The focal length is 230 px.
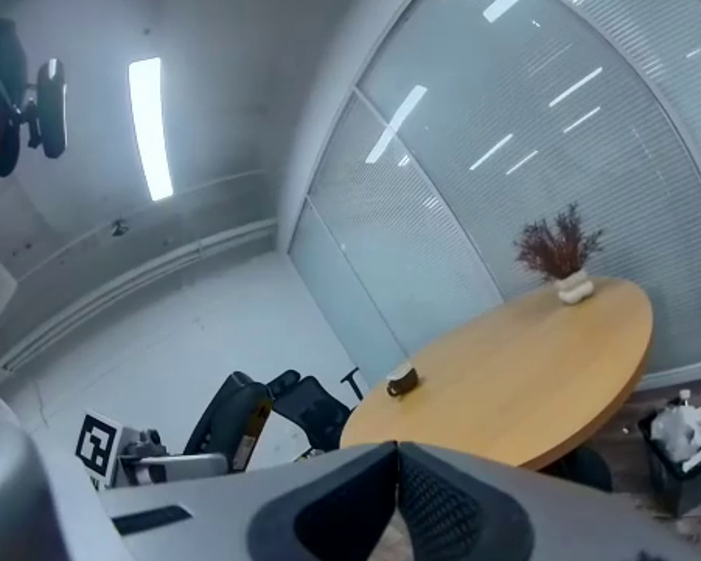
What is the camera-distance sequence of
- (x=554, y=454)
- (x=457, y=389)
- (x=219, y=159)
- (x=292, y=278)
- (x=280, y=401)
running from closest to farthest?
1. (x=554, y=454)
2. (x=457, y=389)
3. (x=280, y=401)
4. (x=219, y=159)
5. (x=292, y=278)

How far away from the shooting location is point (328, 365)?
273.4 centimetres

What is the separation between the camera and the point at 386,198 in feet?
5.084

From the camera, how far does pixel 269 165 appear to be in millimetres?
2605

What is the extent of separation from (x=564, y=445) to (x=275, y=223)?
3236 mm

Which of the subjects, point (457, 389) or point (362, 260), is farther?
point (362, 260)

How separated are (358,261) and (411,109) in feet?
3.861

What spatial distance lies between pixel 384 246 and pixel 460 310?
70.9 centimetres

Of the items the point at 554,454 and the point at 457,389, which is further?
the point at 457,389

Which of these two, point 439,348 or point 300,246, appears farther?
point 300,246

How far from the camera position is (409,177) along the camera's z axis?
1.357 meters

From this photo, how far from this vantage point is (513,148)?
850mm

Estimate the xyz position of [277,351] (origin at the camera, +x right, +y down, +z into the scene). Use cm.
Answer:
(-88.0, 81.1, 268.6)

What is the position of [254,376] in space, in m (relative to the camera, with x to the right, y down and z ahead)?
(-1.130, 1.045, 2.502)

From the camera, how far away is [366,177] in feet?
5.381

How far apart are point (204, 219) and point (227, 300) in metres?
1.020

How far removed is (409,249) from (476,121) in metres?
0.831

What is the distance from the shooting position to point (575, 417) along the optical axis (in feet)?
0.577

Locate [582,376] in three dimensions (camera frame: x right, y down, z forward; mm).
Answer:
(347, 134, 227)

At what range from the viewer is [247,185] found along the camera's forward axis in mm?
2730

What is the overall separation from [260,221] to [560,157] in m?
2.992

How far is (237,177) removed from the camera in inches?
99.23

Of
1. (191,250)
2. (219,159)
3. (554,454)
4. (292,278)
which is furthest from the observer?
(292,278)
